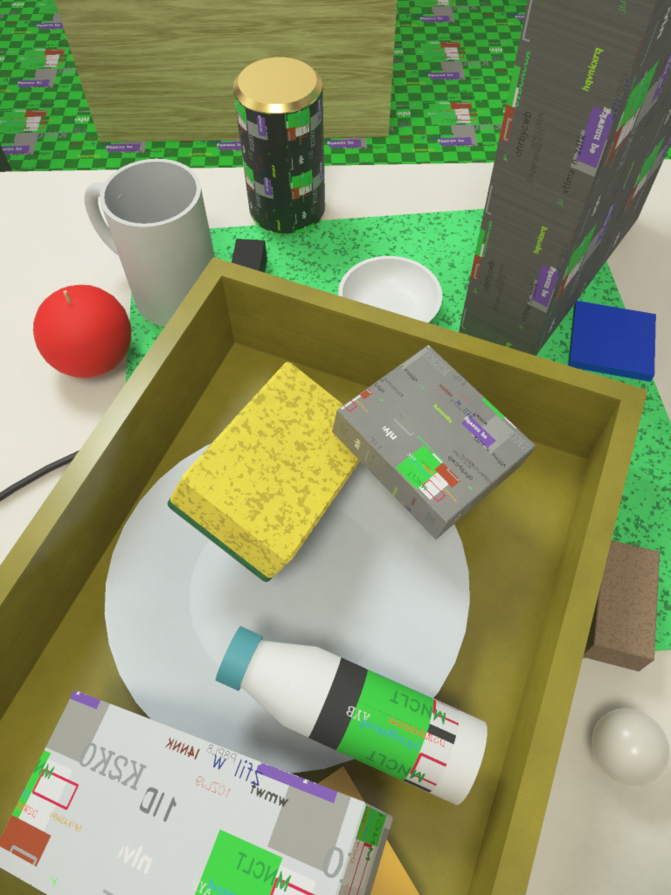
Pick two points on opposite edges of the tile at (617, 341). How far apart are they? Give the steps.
Real size ≈ 6.2 cm
Opposite edges: (571, 334), (654, 348)
Size in pixels = √((654 - 571)² + (348 - 334)²) = 84 px
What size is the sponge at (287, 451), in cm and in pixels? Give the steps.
Real size ≈ 11.6 cm
Opposite edges: (216, 543), (331, 396)
Size in pixels = √((331 - 216)² + (543 - 396)²) = 187 px
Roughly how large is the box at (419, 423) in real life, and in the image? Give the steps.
Real size ≈ 9.1 cm
Opposite edges: (378, 381), (487, 494)
Size in pixels = √((487 - 378)² + (494 - 381)²) = 157 px
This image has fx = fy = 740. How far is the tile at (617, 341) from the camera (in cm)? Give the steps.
Depth = focal length × real size / size in pixels = 740 × 6.2 / 84 = 54.6 cm
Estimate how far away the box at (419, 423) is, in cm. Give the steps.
Depth = focal length × real size / size in pixels = 740 × 9.1 / 157 = 42.9 cm
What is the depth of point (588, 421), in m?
0.479
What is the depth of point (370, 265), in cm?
58.7
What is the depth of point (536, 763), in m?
0.344
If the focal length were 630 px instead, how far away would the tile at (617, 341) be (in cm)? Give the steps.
Depth = focal length × real size / size in pixels = 630 × 6.2 / 84 = 46.5 cm
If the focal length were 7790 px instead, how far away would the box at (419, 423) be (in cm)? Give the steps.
Depth = focal length × real size / size in pixels = 7790 × 9.1 / 157 = 451.5 cm
